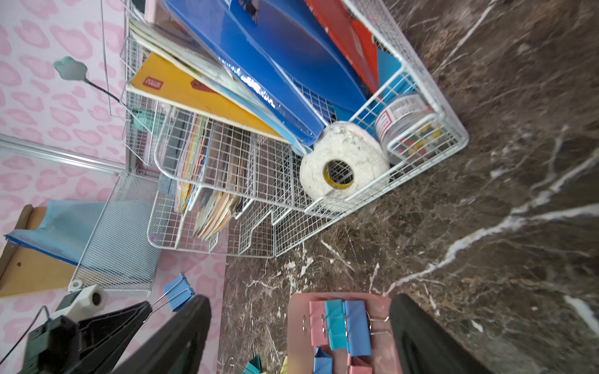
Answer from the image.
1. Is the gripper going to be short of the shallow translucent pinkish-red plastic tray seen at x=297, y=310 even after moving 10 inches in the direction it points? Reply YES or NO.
NO
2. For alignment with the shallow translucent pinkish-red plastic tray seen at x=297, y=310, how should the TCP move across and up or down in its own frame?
left: 0.1 inches / down: 8.5 inches
